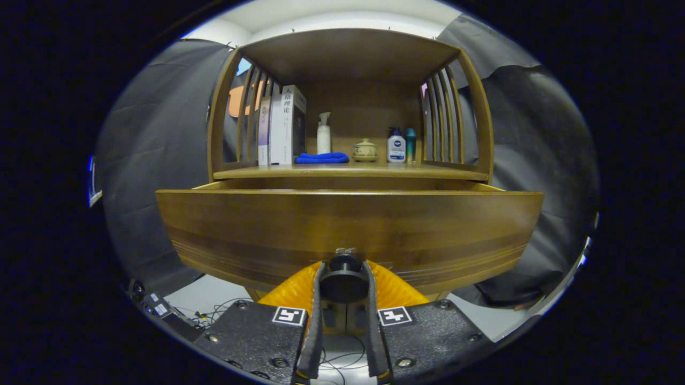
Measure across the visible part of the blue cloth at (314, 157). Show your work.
Physical size ≈ 15.2 cm
Endpoints: (296, 158), (348, 157)
Size in the image = √((348 - 296)² + (158 - 157)²) = 52 px
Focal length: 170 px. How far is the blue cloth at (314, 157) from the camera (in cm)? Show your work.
Distance from the camera = focal length · physical size / size in the image = 170 · 15.2 / 52 = 49.7 cm
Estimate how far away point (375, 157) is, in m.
0.560
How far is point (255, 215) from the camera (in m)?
0.136
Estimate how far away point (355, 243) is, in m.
0.142
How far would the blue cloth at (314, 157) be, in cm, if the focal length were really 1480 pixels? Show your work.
Distance from the camera = focal length · physical size / size in the image = 1480 · 15.2 / 52 = 432.6 cm
